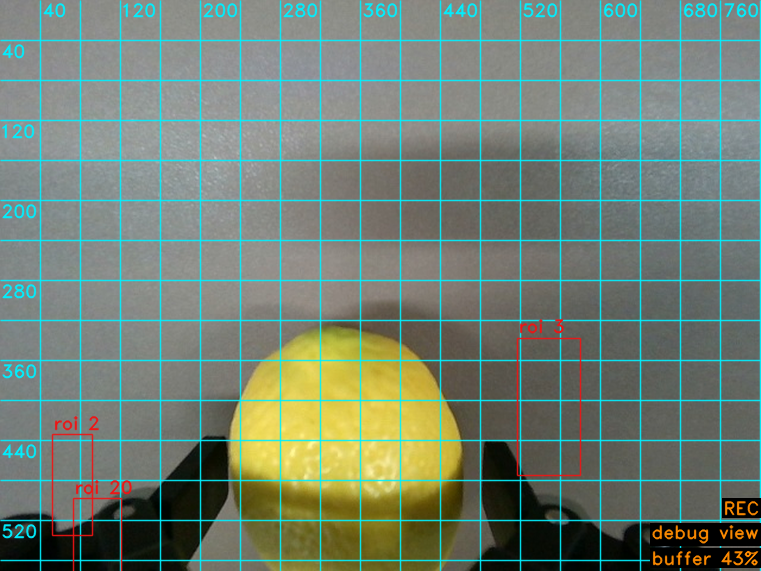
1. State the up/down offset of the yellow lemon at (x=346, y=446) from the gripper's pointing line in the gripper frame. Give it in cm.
up by 3.2 centimeters
